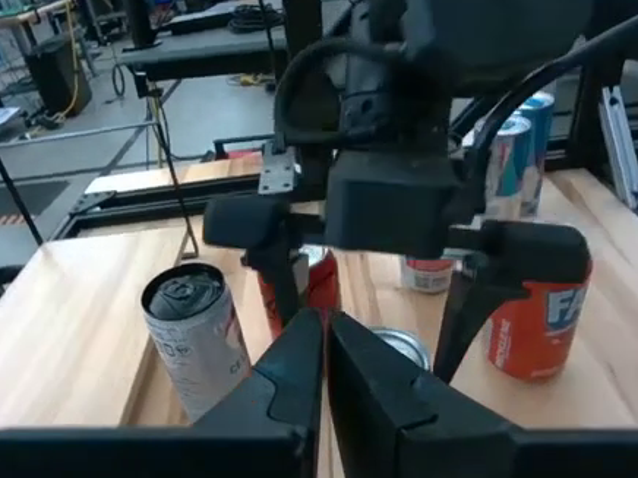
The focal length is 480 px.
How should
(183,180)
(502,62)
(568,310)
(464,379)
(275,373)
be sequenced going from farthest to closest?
(183,180) → (464,379) → (568,310) → (502,62) → (275,373)

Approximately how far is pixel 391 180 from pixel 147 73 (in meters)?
1.00

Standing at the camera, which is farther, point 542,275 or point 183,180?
point 183,180

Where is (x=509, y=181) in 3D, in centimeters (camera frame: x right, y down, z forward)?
(19.9, -6.0, 51.5)

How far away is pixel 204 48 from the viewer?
0.98 meters

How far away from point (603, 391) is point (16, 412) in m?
0.47

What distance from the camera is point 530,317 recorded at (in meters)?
0.36

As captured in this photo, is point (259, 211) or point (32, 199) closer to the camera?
point (259, 211)

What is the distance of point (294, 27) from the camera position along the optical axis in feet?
1.71

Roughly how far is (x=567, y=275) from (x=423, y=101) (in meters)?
0.10

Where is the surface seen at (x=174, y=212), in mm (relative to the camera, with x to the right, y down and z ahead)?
(-212, -38, 679)

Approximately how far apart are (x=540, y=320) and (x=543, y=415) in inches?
2.94

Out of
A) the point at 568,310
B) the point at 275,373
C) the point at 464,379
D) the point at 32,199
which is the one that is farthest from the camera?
the point at 32,199

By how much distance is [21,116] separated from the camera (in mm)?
3877

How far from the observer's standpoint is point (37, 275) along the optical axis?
0.53m

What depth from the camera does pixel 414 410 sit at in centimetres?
6.2

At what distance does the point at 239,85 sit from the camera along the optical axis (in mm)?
4045

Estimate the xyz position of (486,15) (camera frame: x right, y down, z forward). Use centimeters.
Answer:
(5.6, -7.5, 16.5)

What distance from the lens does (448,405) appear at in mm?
64

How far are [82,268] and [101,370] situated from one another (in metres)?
0.18

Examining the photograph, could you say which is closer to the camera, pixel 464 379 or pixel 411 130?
pixel 411 130

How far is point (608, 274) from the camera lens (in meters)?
0.49

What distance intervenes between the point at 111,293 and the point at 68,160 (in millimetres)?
3254
